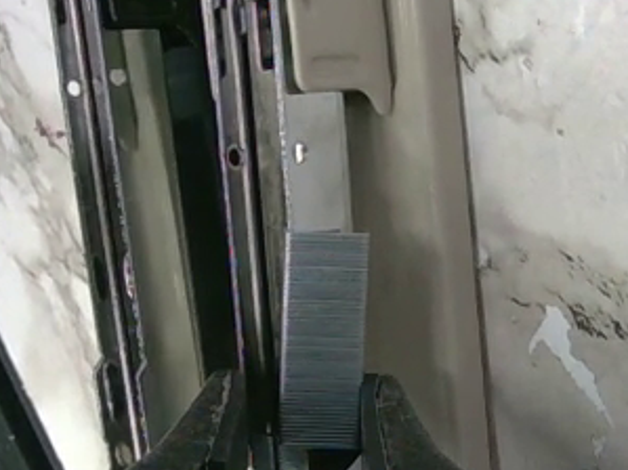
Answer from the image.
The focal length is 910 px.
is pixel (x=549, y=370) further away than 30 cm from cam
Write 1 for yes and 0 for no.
0
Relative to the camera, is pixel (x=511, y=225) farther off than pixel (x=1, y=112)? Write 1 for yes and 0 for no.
0
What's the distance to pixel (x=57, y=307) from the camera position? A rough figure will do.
26 cm.
